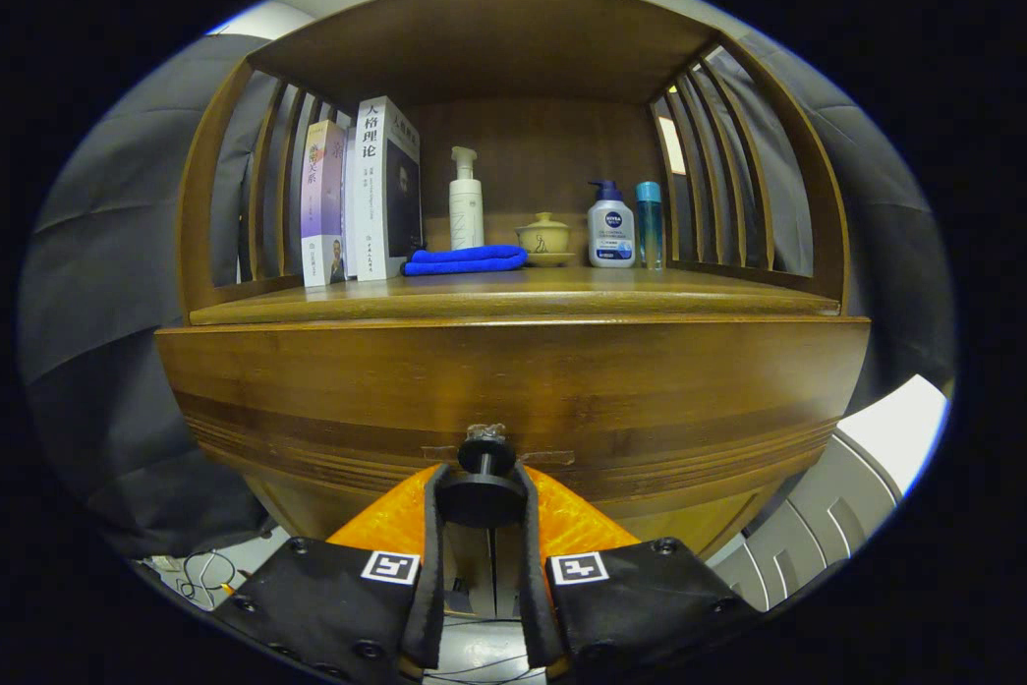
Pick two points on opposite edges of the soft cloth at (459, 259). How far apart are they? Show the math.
Actual size ≈ 13.5 cm
Endpoints: (405, 263), (527, 256)
Size in pixels = sqrt((527 - 405)^2 + (263 - 256)^2) = 122 px
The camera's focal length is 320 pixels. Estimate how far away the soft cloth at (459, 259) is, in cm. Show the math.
Depth = focal length * actual size / size in pixels = 320 * 13.5 / 122 = 35.4 cm
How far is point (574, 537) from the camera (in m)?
0.081
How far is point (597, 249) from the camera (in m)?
0.386
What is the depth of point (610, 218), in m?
0.364
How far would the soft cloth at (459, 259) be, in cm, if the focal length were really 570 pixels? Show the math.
Depth = focal length * actual size / size in pixels = 570 * 13.5 / 122 = 63.1 cm
